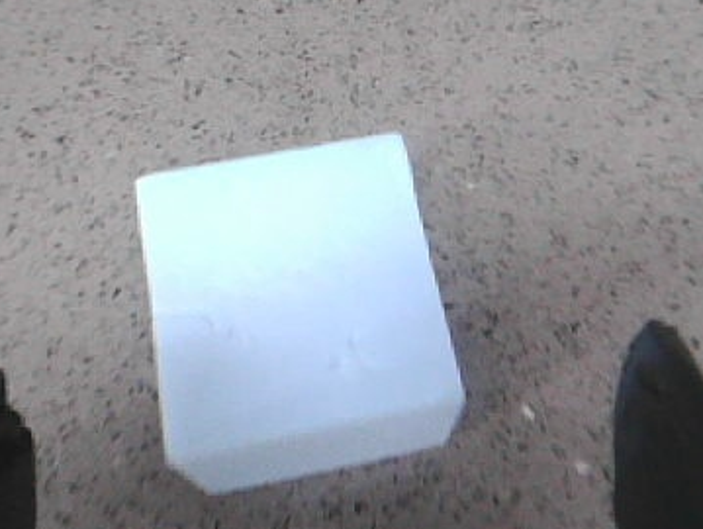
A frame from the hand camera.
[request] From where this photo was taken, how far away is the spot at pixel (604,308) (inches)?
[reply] 10in
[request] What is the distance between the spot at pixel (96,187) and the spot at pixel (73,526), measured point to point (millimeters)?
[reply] 91mm
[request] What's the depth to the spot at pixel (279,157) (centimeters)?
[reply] 21cm
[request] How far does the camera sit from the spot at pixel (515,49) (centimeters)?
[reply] 28cm
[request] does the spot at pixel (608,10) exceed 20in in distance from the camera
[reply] no
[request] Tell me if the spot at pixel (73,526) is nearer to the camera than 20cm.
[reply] no
